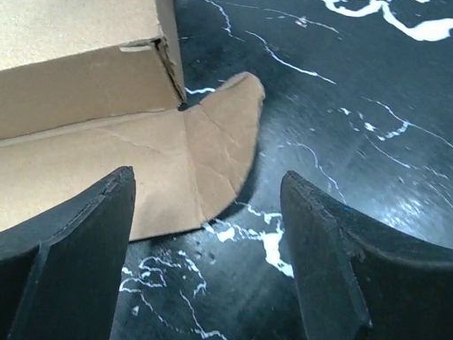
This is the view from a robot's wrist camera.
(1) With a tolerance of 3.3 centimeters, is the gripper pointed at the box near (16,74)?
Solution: nope
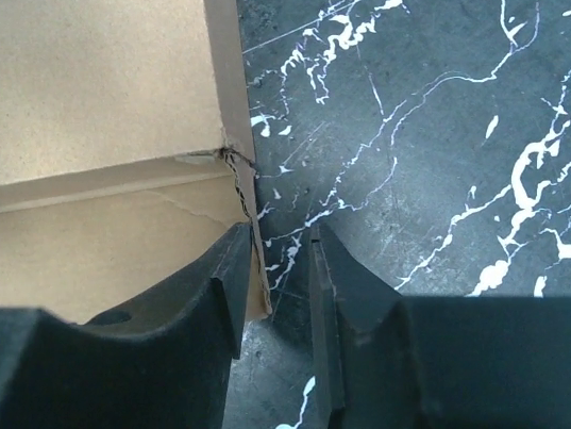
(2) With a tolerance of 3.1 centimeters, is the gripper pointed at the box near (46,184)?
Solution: nope
